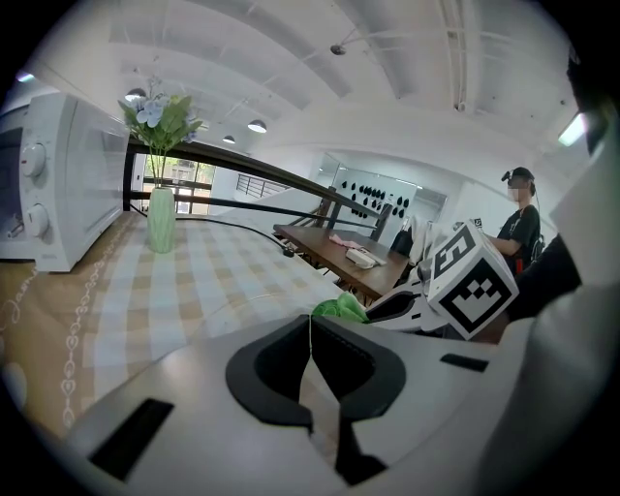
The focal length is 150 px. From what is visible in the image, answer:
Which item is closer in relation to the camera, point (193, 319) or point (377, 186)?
point (193, 319)

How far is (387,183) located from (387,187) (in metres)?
0.122

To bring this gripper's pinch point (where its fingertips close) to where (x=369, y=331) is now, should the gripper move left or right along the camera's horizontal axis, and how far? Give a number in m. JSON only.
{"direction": "right", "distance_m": 0.028}

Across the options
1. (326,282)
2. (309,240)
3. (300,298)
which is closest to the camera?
(300,298)

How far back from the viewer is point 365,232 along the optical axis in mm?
3115

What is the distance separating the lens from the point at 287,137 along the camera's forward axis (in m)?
3.788

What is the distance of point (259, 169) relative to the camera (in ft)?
2.133

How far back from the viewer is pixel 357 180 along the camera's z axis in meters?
4.350

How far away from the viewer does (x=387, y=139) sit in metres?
2.236

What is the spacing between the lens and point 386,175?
150.91 inches

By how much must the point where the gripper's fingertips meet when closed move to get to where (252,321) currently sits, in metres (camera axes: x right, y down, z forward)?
(-0.085, 0.051, 0.073)

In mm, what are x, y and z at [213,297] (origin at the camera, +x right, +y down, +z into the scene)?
(-143, 79, 193)

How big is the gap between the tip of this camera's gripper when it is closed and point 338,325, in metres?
0.026

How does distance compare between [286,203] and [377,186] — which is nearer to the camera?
[286,203]

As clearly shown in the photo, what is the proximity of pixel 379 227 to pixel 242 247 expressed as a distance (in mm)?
2424

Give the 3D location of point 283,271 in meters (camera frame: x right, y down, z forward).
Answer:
(-0.057, 0.059, 0.331)

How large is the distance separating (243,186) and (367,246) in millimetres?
6053

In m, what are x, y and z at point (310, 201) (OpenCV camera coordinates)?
(0.042, -0.929, 3.036)

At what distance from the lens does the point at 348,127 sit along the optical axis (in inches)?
104.27

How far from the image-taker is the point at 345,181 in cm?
461.9

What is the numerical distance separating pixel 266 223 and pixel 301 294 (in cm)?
232.7

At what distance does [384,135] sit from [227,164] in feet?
9.988

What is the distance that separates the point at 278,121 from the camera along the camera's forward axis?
12.938ft

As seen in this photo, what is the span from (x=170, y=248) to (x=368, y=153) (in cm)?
334.5

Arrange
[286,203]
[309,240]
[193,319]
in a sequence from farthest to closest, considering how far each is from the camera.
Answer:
[286,203] > [309,240] > [193,319]

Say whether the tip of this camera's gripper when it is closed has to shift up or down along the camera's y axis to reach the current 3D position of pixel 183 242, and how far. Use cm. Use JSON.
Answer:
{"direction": "up", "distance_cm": 6.1}

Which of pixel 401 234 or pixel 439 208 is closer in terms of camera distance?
pixel 401 234
